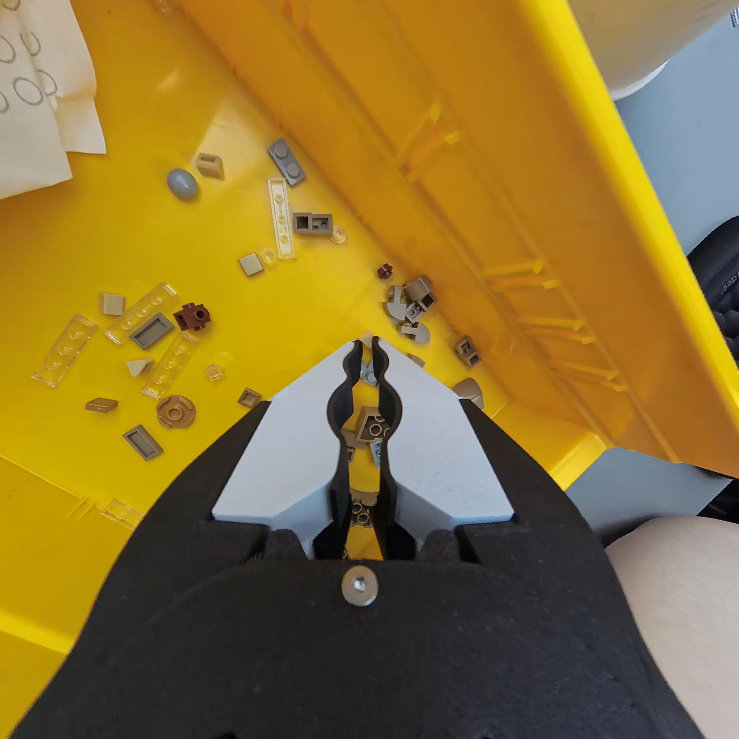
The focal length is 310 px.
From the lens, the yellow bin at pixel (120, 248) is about 0.124 m away.
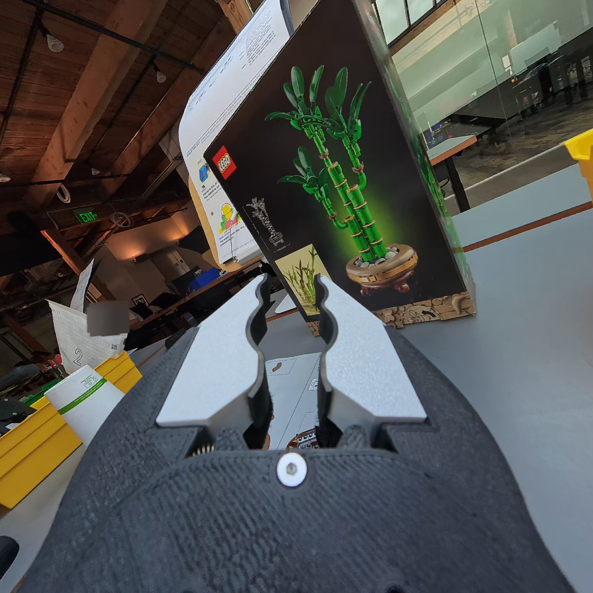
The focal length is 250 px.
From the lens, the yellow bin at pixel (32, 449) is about 0.425 m away.
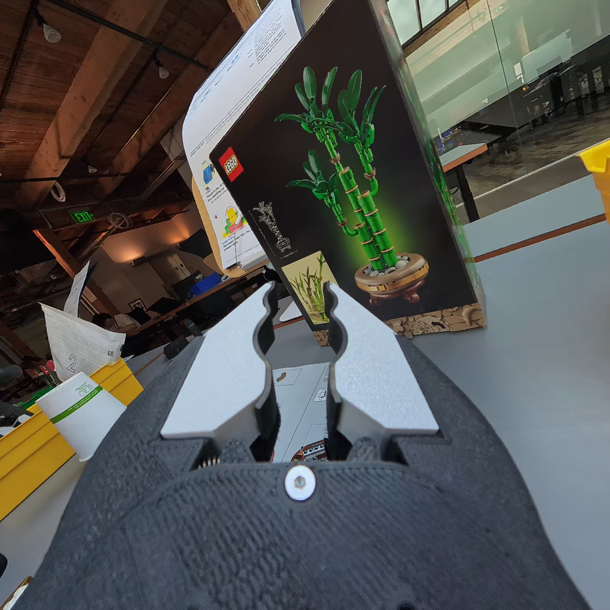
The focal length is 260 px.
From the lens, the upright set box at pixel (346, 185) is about 0.218 m away.
